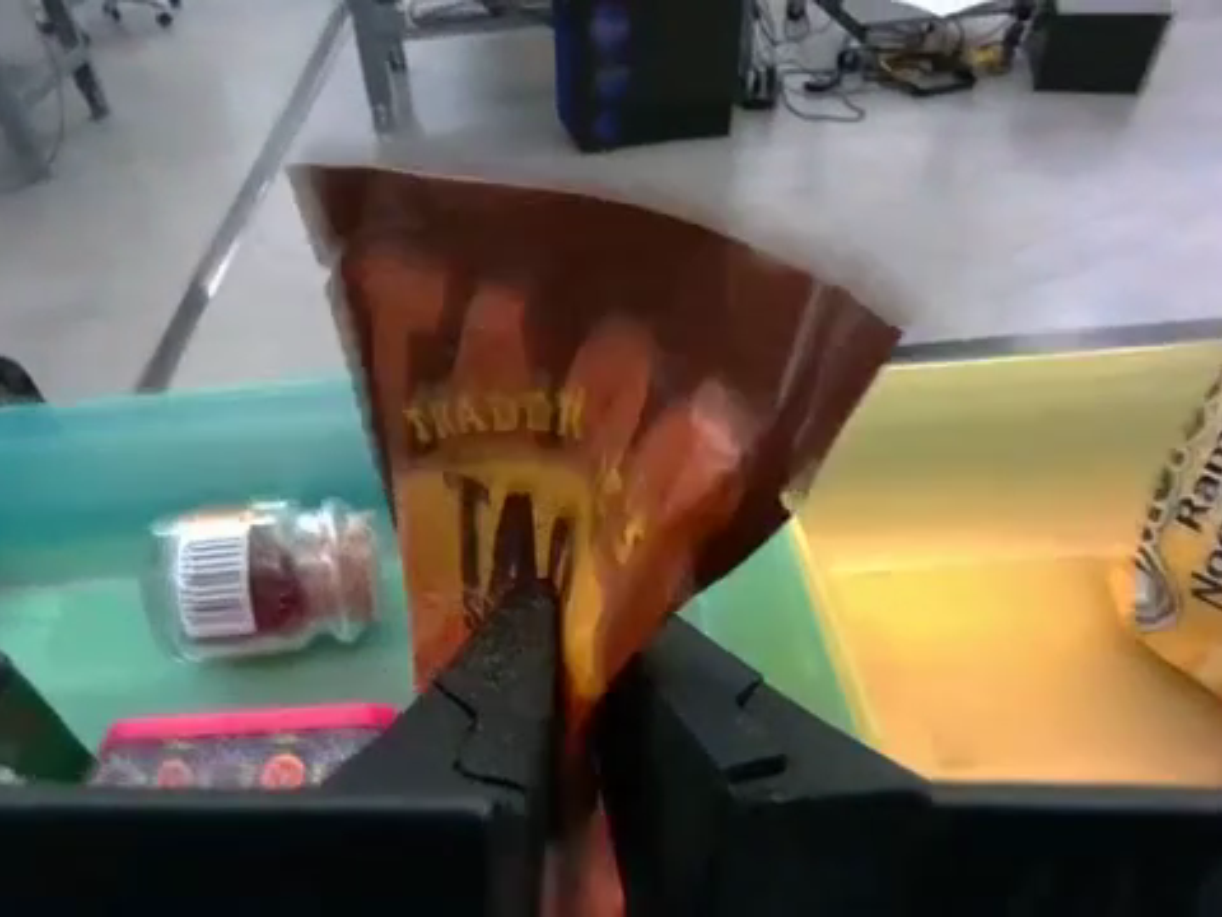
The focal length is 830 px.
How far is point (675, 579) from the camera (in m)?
0.081
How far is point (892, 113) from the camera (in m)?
2.545
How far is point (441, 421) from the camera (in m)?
0.102
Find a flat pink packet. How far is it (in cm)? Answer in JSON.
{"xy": [243, 747], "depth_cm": 15.7}
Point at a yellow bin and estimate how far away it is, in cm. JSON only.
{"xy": [994, 551], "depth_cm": 22.6}
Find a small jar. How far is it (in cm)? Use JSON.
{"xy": [268, 574], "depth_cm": 20.4}
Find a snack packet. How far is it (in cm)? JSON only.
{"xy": [558, 406], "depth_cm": 9.5}
